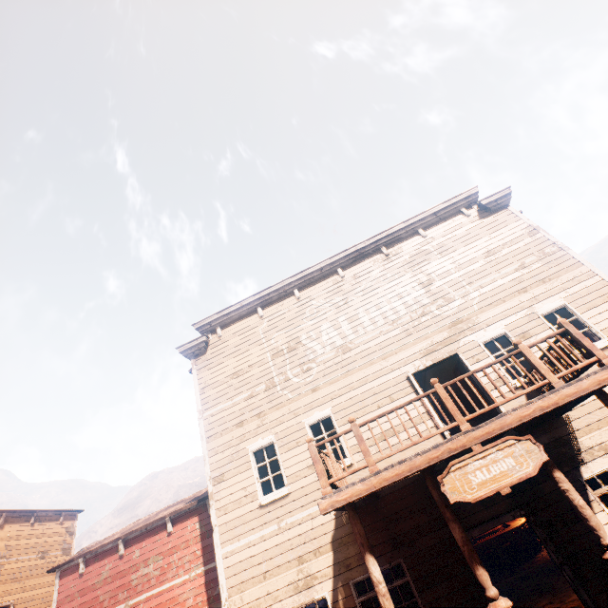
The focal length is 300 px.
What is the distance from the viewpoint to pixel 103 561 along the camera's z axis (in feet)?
39.3

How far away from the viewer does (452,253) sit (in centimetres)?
1155

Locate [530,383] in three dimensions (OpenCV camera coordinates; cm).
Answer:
(622, 218, 834)

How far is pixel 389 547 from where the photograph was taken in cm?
752

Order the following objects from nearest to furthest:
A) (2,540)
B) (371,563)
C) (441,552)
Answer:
(371,563) → (441,552) → (2,540)

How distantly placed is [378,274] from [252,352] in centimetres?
582

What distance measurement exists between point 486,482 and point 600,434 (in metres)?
4.90

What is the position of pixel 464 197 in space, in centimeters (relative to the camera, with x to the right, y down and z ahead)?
(655, -437, 1244)

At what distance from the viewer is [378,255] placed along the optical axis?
12516mm

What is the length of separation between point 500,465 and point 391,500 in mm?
3864

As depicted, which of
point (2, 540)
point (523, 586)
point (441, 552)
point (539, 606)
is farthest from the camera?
point (2, 540)

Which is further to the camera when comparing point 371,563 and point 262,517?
point 262,517

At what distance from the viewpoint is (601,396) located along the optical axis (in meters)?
5.73

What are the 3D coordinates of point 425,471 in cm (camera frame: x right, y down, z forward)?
(234, 324, 587)

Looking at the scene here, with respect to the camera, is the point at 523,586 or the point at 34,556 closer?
the point at 523,586

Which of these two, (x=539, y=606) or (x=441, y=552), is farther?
(x=539, y=606)

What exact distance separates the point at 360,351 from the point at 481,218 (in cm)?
726

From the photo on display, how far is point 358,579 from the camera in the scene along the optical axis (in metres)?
7.35

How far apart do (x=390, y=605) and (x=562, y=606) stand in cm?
656

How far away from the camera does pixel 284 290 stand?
12.7 metres

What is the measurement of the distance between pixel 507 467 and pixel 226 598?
308 inches

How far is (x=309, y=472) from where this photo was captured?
892cm

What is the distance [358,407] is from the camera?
9.52m
